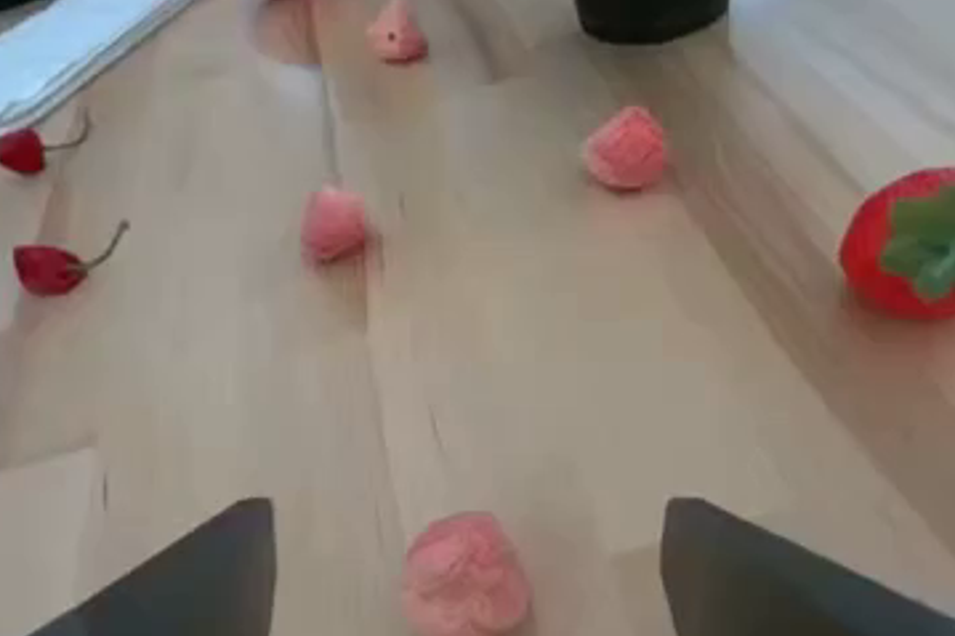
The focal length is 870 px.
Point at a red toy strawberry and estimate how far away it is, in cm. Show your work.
Position in the image: (929, 248)
Edge pixels: (932, 171), (932, 318)
Size in pixels = 318 - 171 = 147 px
Real size ≈ 3.6 cm
Distance = focal length × real size / size in pixels = 870 × 3.6 / 147 = 21.3 cm
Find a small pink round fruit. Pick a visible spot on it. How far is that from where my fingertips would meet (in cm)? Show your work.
Where the fingertips would meet: at (480, 524), depth ≈ 10.9 cm
Small pink round fruit: at (464, 584), depth ≈ 19.4 cm
Forward = object depth - fingertip depth = 19.4 - 10.9 = 8.5 cm
Right of the fingertips ≈ 0.5 cm
Down from the fingertips ≈ 2.8 cm
Straight-line distance = √(forward² + right² + down²) = √(8.5² + 0.5² + 2.8²) = 9.0 cm
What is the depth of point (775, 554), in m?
0.087
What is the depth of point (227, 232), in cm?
34.6
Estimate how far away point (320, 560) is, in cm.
22.4
